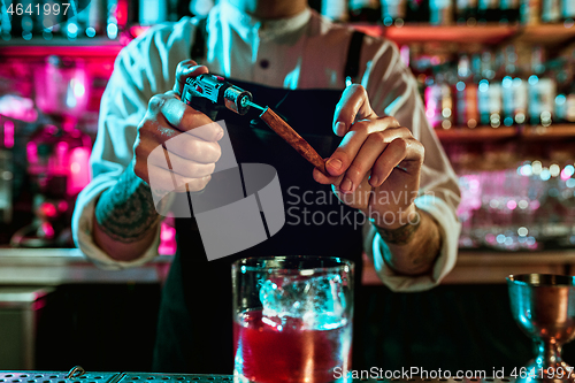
For a 300 mm opening, is the shirt cuff located at (x=442, y=259) narrow enough? Answer in JSON.
Answer: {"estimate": true}
If I drew a straight line from the dark apron bib located at (x=212, y=278) to the rolled-up shirt sleeve located at (x=434, y=168), how long would it be? (Unit: mm) Answer in JSON.
Answer: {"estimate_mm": 373}
What does the dark apron bib measure across? (Unit: mm) Answer in JSON.
Answer: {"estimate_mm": 277}
